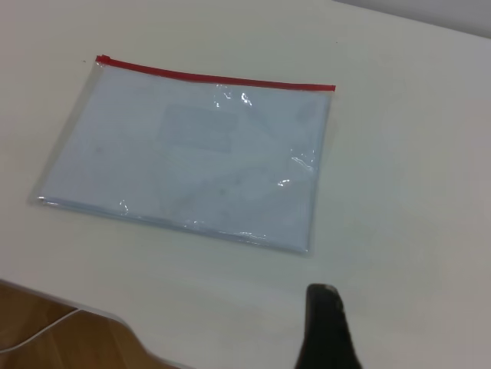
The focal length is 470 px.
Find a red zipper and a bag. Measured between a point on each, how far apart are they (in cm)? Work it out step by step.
Red zipper: pixel (215, 78), depth ≈ 62.7 cm
Bag: pixel (191, 154), depth ≈ 56.1 cm
Gap across the image ≈ 11.0 cm
Depth gap = 62.7 - 56.1 = 6.6 cm
Total distance = √(gap across the image² + depth gap²) = √(11.0² + 6.6²) = 12.8 cm
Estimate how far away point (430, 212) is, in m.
0.53
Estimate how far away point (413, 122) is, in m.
0.60
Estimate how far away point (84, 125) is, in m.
0.58
